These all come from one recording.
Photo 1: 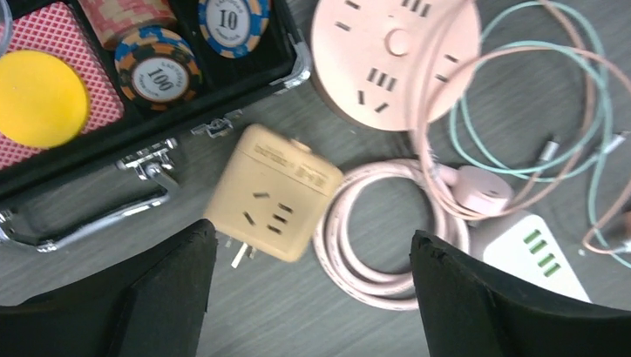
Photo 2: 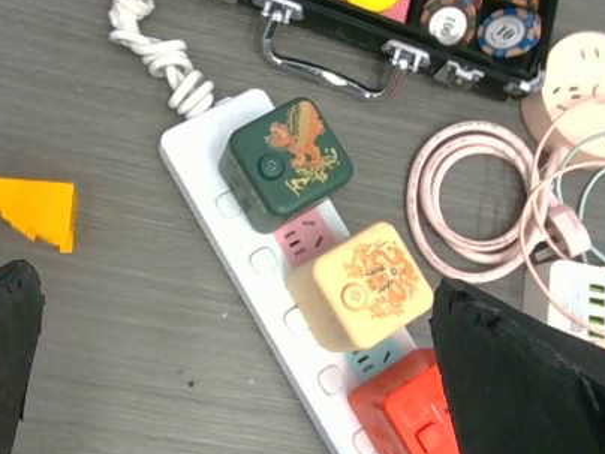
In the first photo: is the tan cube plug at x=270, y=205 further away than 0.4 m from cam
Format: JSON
{"result": false}
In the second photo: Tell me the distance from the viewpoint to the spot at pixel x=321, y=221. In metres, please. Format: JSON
{"result_m": 0.418}
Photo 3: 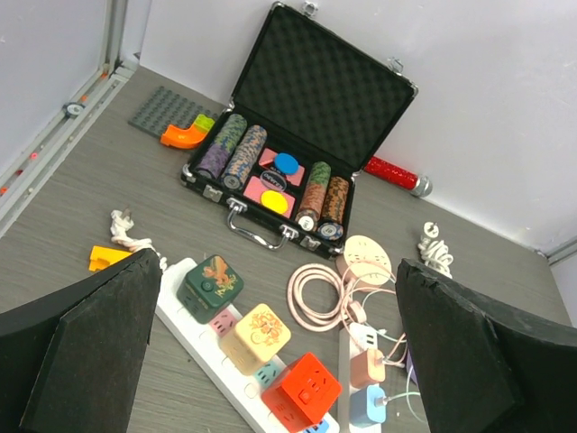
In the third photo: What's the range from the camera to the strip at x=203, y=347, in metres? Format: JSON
{"result_m": 0.474}
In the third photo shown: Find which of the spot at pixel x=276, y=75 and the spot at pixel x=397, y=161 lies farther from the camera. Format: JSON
{"result": "spot at pixel x=397, y=161"}
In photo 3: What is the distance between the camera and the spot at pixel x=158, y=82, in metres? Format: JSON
{"result_m": 0.769}
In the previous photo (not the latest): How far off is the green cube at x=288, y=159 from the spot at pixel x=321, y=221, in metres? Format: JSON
{"result_m": 0.072}
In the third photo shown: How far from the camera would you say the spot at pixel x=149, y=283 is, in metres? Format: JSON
{"result_m": 0.134}
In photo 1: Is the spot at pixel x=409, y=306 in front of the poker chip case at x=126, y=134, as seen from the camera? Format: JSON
{"result": false}
